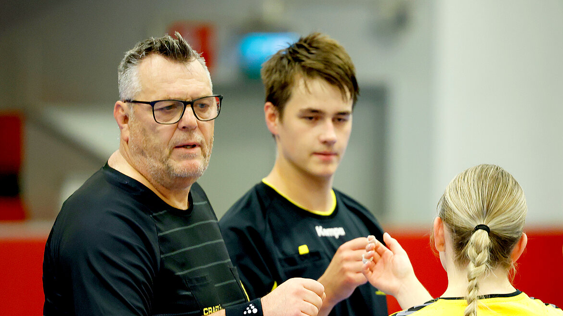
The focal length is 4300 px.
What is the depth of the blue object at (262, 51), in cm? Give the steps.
Opposite edges: (293, 32), (248, 77)
True size ~ 34.8 cm
Size in pixels = sqrt((293 - 248)**2 + (77 - 32)**2) = 64 px
Depth = focal length * true size / size in pixels = 4300 * 34.8 / 64 = 2338.1 cm
